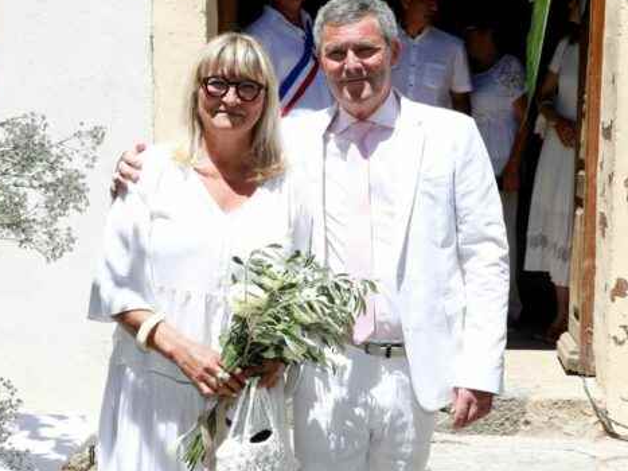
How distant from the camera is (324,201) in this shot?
2.92 meters

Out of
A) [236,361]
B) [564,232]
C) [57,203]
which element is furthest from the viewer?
[564,232]

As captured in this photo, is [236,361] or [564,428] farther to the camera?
[564,428]

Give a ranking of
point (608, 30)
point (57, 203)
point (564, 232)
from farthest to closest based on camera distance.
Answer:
point (564, 232), point (608, 30), point (57, 203)

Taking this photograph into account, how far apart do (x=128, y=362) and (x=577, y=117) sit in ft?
11.5

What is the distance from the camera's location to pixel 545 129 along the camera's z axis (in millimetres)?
6335

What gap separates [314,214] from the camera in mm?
2881

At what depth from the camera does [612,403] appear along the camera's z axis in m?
4.91

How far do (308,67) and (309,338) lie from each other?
264 centimetres

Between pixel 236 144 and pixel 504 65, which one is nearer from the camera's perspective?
pixel 236 144

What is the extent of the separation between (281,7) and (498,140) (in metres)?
1.85

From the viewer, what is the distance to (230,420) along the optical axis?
2701 millimetres

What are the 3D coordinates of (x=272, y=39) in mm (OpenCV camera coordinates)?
(-188, -882, 5110)

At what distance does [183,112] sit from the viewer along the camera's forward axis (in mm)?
2806

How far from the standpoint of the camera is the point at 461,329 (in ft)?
9.77

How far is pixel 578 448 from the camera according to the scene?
4.82m

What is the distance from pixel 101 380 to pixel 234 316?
265cm

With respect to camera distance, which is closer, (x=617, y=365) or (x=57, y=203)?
(x=57, y=203)

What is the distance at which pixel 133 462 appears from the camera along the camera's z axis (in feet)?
8.99

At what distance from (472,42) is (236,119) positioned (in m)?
4.38

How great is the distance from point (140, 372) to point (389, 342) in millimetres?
634

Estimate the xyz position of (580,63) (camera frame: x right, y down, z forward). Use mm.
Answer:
(1307, -842, 5579)

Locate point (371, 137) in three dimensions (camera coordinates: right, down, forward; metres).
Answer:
(0.15, -0.26, 2.98)
